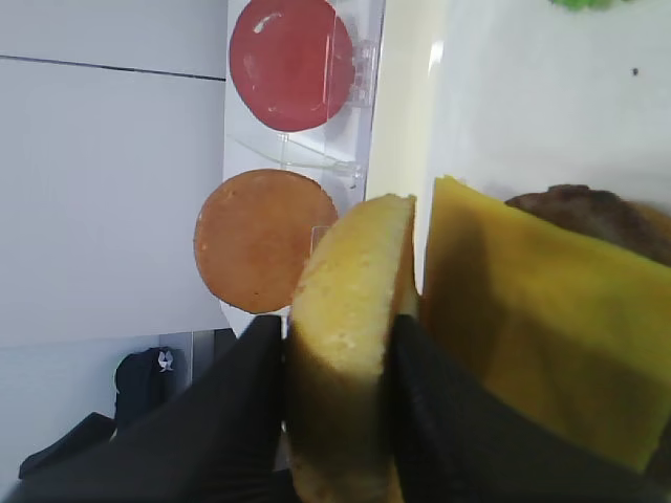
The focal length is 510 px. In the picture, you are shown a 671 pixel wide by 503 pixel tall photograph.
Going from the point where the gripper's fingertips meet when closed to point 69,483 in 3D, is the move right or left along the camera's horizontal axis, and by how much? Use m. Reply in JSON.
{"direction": "left", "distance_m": 0.028}

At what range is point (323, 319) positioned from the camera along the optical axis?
103 mm

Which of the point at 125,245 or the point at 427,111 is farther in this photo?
the point at 125,245

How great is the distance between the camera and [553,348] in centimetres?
13.4

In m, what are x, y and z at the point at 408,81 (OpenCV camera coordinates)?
(0.035, -0.077, 0.254)

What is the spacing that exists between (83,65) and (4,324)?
0.383 metres

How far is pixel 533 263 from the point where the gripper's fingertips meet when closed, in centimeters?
5.8

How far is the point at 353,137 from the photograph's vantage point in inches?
13.32

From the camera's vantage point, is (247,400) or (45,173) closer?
(247,400)

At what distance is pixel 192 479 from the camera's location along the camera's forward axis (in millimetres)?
56

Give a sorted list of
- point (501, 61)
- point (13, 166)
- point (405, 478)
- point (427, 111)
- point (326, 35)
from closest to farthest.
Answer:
1. point (405, 478)
2. point (501, 61)
3. point (427, 111)
4. point (326, 35)
5. point (13, 166)

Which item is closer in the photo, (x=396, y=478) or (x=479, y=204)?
(x=396, y=478)

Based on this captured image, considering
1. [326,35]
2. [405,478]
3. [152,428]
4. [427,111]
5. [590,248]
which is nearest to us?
[152,428]

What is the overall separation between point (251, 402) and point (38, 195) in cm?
76.0

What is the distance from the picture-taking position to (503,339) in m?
0.150

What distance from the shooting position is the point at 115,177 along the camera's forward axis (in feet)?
2.483

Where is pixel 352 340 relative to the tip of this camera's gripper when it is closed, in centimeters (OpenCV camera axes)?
(0.3, -0.5, -2.4)

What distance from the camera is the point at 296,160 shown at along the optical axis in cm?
44.3

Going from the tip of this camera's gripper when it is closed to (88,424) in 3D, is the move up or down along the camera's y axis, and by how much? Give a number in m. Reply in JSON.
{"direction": "down", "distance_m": 0.131}

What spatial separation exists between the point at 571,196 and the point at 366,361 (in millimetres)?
75

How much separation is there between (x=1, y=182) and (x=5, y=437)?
35.72 inches

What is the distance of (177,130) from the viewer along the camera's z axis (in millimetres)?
781

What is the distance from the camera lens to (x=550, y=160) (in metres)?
0.185

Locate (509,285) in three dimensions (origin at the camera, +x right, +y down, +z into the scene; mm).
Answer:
(49, 14, 147)

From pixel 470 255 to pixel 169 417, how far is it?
110 millimetres

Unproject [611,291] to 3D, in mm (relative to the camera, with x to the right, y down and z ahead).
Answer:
(63, 13, 119)

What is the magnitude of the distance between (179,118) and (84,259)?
0.824 ft
